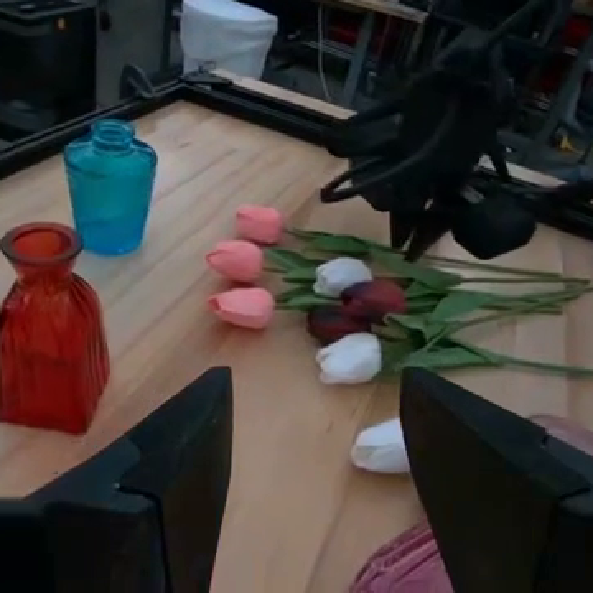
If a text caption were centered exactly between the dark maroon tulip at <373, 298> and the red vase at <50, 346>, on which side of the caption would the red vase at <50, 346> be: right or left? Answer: left
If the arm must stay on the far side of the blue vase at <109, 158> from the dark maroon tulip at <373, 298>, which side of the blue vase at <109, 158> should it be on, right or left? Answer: left
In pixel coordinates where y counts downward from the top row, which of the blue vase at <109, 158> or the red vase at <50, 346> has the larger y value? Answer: the red vase
